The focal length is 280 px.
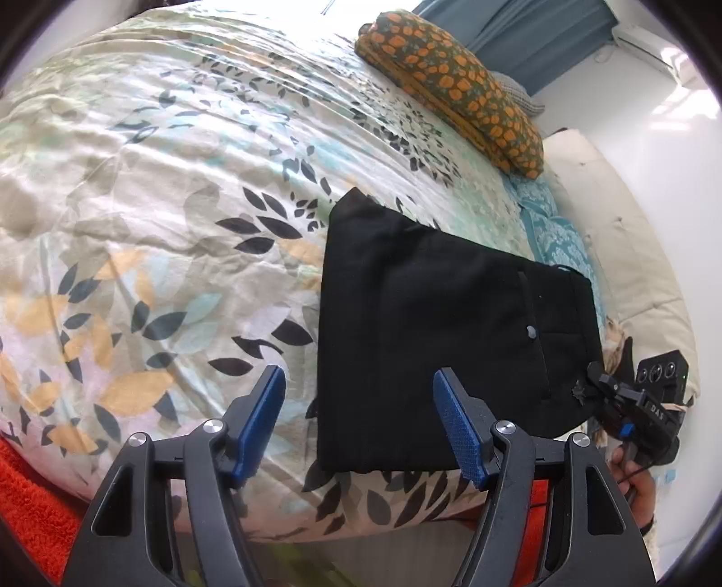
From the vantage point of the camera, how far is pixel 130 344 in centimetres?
13.7

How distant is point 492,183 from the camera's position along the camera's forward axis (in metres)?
0.870

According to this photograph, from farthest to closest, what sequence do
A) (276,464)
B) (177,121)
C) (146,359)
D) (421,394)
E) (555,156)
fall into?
(555,156), (177,121), (421,394), (276,464), (146,359)

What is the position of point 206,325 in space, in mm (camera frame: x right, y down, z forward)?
(-107, 19, 177)

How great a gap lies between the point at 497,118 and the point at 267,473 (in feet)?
3.955

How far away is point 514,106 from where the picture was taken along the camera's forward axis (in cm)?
80.9

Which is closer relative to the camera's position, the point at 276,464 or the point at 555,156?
the point at 276,464

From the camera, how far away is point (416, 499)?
0.217 m

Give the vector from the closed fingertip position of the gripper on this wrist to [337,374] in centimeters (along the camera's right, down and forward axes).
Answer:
(-1.3, 1.6, 5.5)

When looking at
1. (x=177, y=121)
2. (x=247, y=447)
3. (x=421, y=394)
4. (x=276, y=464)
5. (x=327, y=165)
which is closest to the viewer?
(x=247, y=447)

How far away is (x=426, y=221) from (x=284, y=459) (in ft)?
1.308

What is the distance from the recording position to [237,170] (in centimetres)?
25.0

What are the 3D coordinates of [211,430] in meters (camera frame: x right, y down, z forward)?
(-0.044, 0.040, 0.069)

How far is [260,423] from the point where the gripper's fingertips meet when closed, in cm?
5.7

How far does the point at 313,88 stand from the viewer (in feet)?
1.389

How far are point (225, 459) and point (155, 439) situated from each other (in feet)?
0.366

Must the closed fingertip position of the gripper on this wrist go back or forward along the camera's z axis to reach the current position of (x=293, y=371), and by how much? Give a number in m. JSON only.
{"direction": "forward", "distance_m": 0.077}

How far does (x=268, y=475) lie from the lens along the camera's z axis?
0.156 m

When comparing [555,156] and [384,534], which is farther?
[555,156]

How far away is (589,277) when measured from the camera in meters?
0.817

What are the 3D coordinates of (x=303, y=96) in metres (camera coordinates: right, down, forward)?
(-0.093, -0.347, 0.381)

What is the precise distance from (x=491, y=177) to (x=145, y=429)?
3.753 ft

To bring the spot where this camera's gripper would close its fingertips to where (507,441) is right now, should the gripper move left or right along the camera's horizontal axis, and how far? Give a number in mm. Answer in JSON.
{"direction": "right", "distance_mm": 45}

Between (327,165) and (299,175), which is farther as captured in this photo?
(327,165)

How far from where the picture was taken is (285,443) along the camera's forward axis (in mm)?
176

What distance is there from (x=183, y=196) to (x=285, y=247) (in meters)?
0.110

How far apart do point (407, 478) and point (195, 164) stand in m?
0.370
